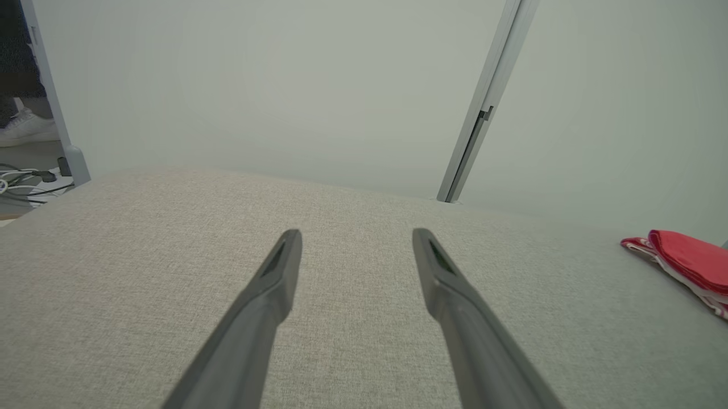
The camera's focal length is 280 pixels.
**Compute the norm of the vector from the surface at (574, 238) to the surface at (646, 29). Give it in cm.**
About 53.3 cm

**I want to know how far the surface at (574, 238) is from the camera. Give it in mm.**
About 429 mm

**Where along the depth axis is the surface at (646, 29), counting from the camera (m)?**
About 0.569 m

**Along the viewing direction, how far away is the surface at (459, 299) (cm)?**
About 7.3 cm

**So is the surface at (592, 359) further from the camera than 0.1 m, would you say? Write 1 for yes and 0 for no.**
1

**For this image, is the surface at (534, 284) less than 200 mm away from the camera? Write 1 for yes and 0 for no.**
0

